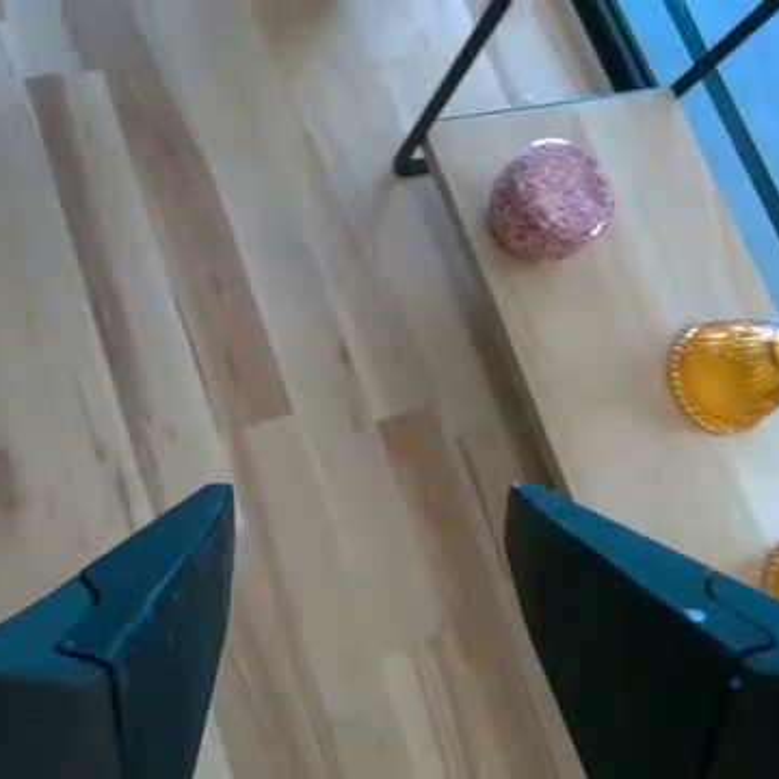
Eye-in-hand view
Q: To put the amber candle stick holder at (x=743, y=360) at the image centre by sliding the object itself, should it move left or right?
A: left
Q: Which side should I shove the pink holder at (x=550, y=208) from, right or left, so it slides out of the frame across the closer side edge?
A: left
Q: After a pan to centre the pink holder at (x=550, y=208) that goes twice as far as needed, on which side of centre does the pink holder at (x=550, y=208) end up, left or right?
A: left
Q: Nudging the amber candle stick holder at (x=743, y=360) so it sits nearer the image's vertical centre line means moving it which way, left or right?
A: left
